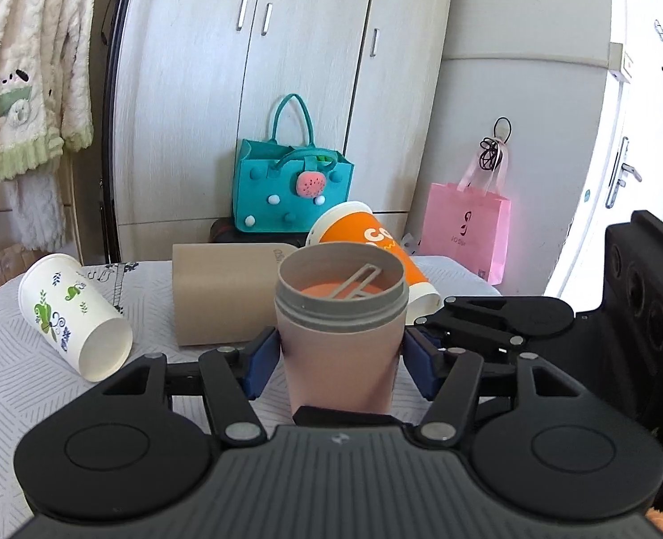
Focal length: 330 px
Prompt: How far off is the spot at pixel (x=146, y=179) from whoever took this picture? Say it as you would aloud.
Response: Seventy-eight centimetres

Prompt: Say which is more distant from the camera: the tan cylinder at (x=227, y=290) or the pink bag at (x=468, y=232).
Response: The pink bag

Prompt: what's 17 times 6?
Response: 17 times 6 is 102.

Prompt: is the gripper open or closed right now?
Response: It's partly open, with its jaws on either side of a pink cup.

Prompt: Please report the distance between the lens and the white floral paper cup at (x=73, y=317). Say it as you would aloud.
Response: Sixteen centimetres

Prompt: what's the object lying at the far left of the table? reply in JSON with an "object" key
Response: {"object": "white paper cup with a green and blue print"}

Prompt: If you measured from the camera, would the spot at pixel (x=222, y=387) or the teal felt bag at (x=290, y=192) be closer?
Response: The spot at pixel (x=222, y=387)

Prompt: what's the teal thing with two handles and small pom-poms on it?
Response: a teal handbag

